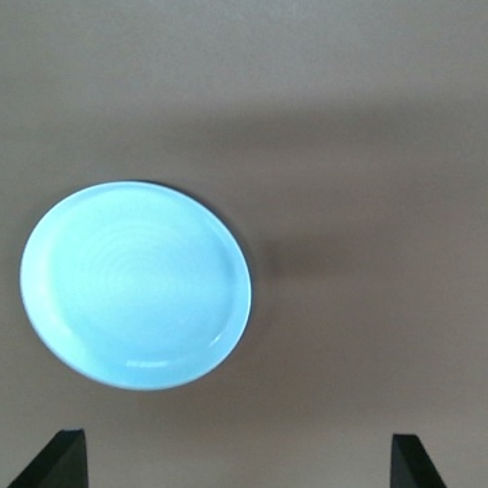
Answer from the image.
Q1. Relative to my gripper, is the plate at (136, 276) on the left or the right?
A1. left

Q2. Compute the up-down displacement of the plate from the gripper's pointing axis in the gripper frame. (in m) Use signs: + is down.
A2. -0.012

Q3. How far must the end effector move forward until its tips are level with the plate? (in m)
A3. 0.279

